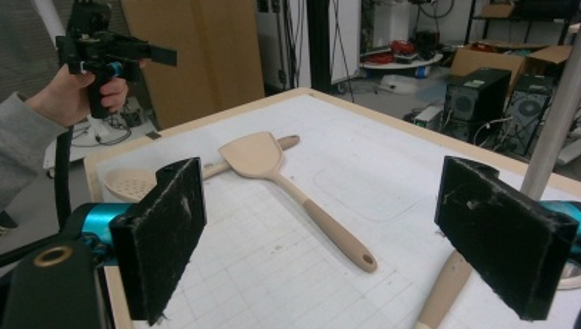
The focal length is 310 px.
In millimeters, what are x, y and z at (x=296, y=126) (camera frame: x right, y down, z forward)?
(11, -79, 648)

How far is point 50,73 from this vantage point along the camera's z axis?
2.116 meters

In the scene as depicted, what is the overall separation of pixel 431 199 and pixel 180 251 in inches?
15.60

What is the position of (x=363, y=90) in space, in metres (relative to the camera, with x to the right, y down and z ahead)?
(0.612, -0.622, 2.617)

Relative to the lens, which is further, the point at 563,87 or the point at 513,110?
the point at 513,110

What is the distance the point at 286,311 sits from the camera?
0.296 metres

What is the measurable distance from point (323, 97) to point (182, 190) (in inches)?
28.68

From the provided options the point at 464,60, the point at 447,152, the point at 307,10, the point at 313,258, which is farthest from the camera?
the point at 464,60

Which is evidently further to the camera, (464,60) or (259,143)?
(464,60)

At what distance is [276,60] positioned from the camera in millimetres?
2320

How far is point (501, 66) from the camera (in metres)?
2.158

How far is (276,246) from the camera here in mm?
367

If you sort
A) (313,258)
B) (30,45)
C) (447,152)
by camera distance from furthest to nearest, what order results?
(30,45) > (447,152) > (313,258)

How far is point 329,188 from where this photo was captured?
1.497 ft

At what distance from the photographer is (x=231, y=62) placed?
1.969m

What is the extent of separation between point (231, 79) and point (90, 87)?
1.683 meters

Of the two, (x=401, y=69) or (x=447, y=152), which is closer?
(x=447, y=152)

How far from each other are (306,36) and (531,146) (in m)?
1.283

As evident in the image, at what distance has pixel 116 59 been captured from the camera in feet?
1.196

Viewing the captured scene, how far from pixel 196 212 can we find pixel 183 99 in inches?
78.21

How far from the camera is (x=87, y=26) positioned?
38.1cm

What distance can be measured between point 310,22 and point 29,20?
6.037ft

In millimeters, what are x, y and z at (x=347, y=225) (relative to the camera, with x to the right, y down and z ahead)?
(71, 75, 387)
